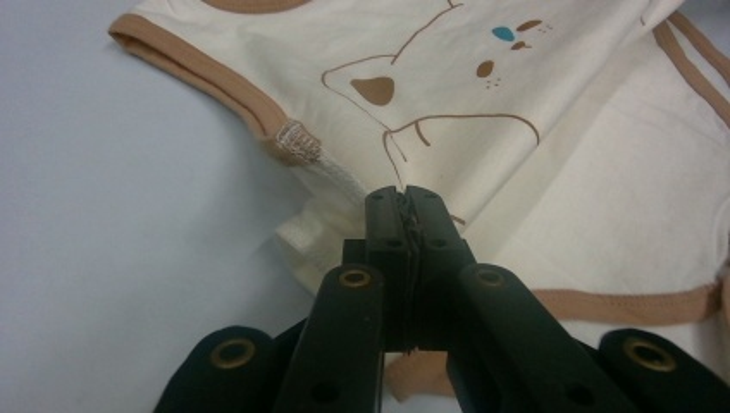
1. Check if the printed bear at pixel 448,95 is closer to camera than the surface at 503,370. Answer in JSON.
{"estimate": false}
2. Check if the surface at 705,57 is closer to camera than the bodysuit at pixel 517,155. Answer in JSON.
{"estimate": false}
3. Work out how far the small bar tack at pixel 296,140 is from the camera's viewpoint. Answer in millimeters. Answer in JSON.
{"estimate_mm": 151}
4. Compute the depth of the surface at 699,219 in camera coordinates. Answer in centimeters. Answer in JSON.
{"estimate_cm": 16.5}
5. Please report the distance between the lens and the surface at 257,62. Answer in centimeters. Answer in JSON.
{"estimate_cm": 18.5}
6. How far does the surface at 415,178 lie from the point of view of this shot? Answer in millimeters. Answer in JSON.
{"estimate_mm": 160}
